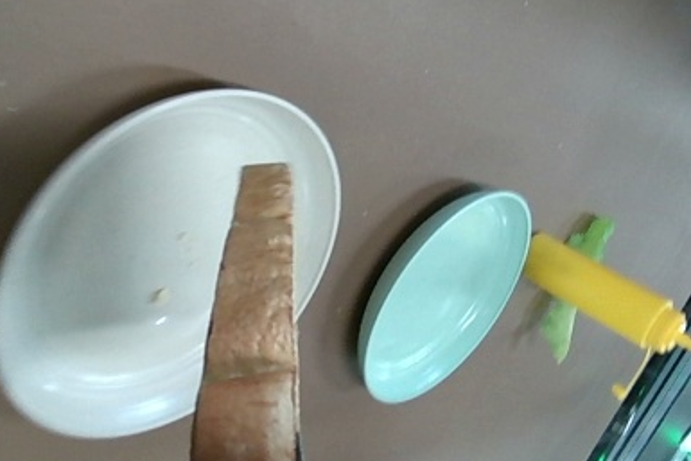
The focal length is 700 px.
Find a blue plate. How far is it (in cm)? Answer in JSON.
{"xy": [444, 289], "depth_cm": 59.8}
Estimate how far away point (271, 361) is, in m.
0.133
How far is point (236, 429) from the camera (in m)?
0.121
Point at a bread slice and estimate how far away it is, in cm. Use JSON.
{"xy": [244, 433], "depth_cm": 12.1}
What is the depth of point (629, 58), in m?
0.640
